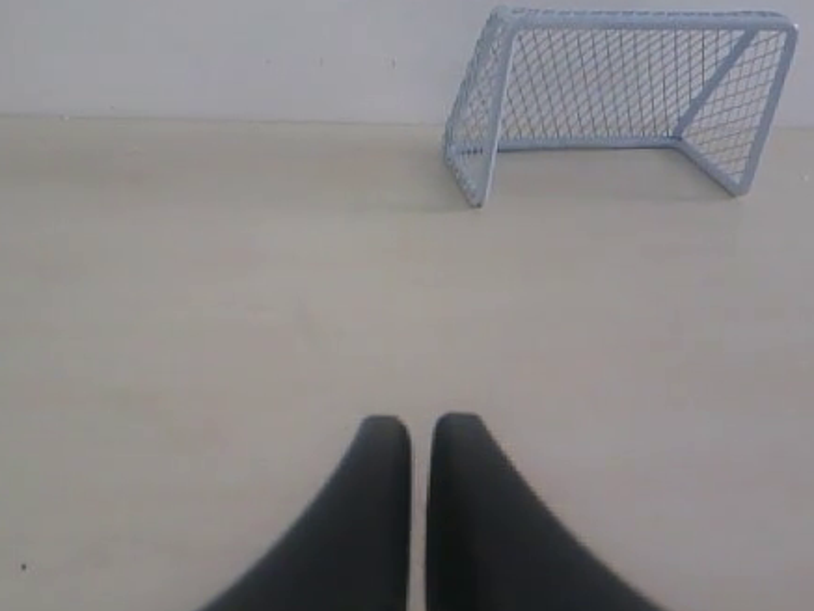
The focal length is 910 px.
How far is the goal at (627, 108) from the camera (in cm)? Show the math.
Actual span ≈ 22.1 cm
Edge pixels: (454, 106), (776, 111)
Apparent span = √((776 - 454)² + (111 - 106)²) = 322 px
Depth = focal length × actual span / apparent span = 910 × 22.1 / 322 = 62.5 cm
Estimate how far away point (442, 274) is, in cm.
51.7
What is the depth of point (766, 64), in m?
0.666
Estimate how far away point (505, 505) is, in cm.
9.0
